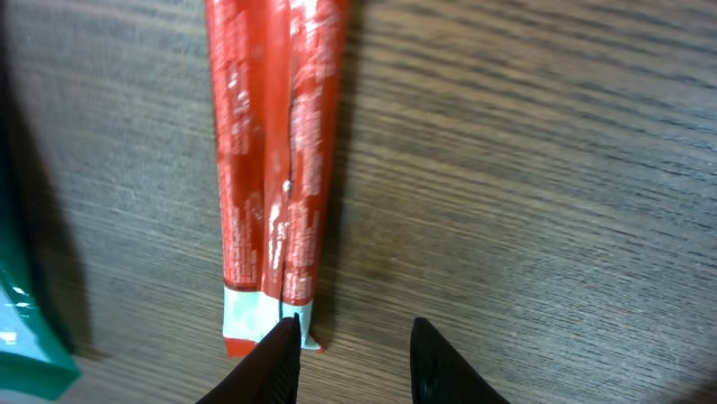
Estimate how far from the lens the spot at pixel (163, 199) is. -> 10.7 centimeters.
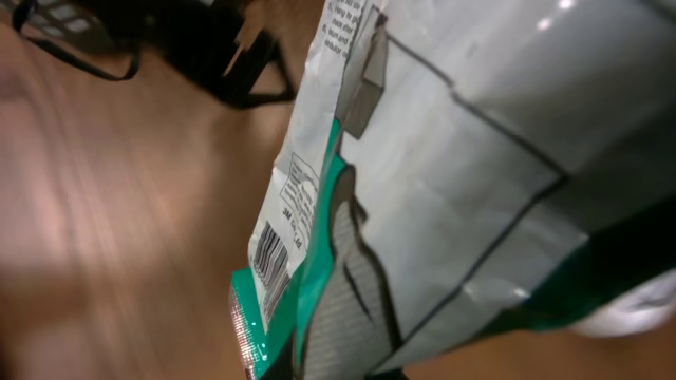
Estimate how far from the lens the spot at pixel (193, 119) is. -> 41.7 centimeters.
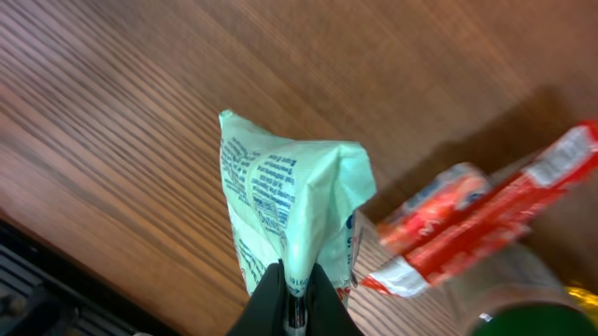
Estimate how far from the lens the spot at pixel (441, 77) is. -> 17.5 centimeters.
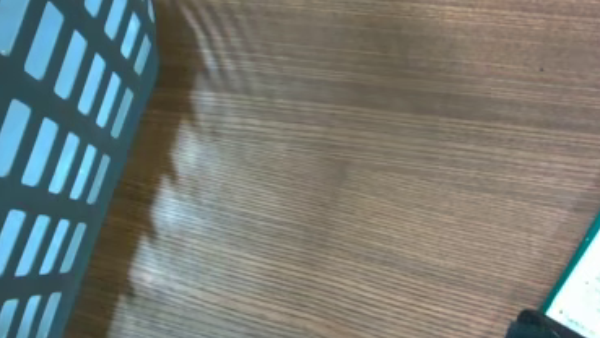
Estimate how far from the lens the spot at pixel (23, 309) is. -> 21.9 centimeters.
